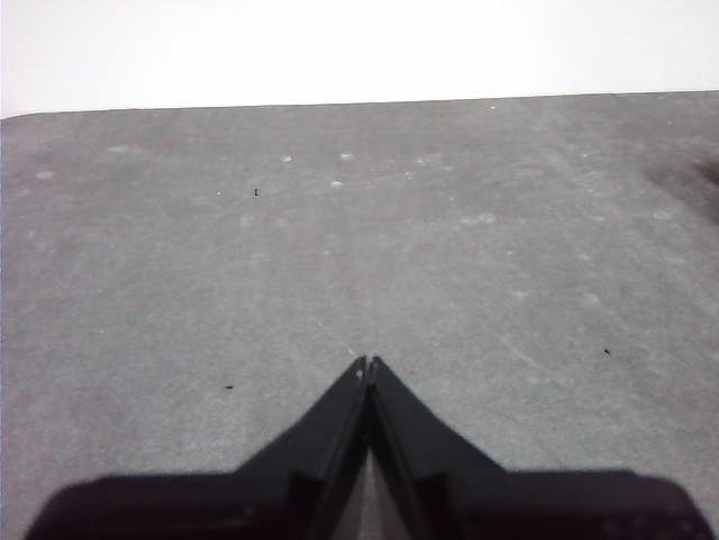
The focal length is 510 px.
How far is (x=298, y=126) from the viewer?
625 millimetres

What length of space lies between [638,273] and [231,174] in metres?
0.37

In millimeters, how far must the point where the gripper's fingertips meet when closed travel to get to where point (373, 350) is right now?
168

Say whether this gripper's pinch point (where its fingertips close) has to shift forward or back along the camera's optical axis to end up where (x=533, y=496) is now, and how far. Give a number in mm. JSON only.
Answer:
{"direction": "back", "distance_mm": 79}

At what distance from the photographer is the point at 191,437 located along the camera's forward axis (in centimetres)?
24.9

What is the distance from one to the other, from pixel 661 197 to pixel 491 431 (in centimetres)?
33.7

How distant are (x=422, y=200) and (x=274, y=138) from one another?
0.717 feet

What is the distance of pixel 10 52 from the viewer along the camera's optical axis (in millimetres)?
609

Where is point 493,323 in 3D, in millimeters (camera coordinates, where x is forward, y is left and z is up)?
(322, -79, -33)

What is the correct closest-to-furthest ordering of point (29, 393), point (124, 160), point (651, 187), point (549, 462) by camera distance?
1. point (549, 462)
2. point (29, 393)
3. point (651, 187)
4. point (124, 160)

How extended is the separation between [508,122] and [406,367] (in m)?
0.46

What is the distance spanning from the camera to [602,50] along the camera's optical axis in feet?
2.34

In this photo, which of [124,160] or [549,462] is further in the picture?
[124,160]

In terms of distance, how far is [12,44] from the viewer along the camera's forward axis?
60.4 centimetres

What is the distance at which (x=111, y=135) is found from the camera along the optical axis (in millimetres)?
588

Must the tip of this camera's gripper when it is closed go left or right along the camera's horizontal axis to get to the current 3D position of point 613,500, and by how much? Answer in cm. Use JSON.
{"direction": "right", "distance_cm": 2.6}

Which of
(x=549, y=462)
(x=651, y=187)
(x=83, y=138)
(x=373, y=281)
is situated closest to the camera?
(x=549, y=462)

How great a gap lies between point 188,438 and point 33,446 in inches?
2.86

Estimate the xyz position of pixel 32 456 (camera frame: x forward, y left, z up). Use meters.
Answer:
(0.239, 0.157, -0.087)

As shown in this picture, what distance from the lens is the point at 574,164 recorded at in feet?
1.75

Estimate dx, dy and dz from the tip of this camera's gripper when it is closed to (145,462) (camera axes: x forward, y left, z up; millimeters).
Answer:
(104, 102, -62)

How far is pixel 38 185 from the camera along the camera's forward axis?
480 millimetres

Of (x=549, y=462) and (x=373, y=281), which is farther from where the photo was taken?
(x=373, y=281)

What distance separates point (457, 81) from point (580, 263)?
416 mm

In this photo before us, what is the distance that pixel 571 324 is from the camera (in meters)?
0.32

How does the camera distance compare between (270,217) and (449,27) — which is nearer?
(270,217)

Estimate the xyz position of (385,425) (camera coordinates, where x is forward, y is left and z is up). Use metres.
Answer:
(0.095, -0.003, -0.029)
